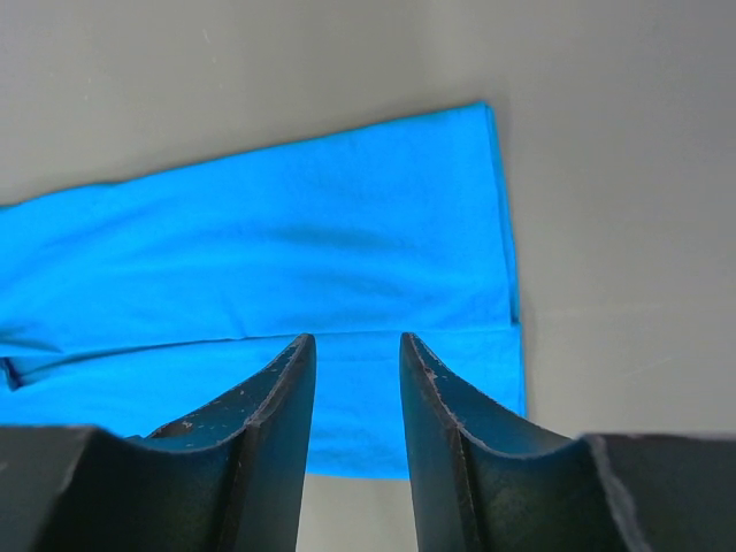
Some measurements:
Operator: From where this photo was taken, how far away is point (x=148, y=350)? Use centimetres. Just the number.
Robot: 32.8
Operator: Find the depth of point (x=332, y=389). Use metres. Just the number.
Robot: 0.298
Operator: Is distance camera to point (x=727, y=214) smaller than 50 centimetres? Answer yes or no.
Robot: Yes.
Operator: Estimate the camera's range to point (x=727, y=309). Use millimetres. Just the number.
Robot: 230
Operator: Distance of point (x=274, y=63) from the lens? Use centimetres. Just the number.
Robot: 25.0
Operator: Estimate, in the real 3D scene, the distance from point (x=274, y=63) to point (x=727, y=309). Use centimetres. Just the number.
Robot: 27.5
